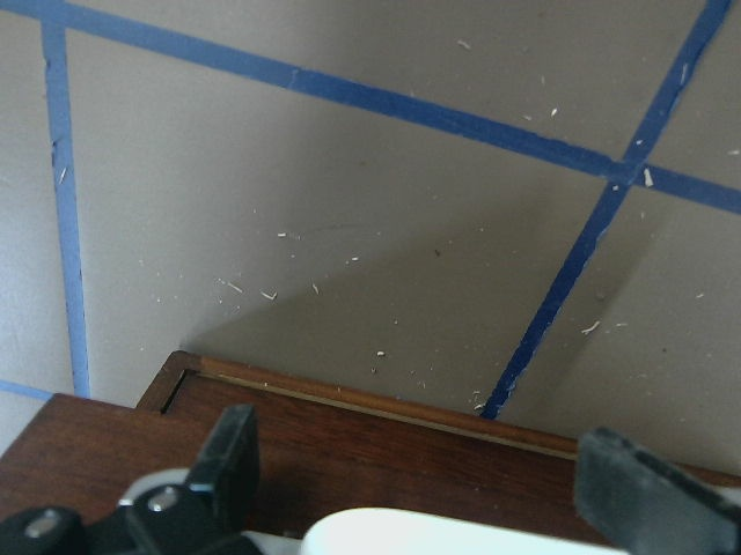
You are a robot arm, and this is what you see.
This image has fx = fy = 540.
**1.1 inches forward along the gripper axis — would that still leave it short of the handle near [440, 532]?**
no

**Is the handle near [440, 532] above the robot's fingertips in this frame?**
no

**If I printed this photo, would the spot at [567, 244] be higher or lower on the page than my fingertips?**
higher

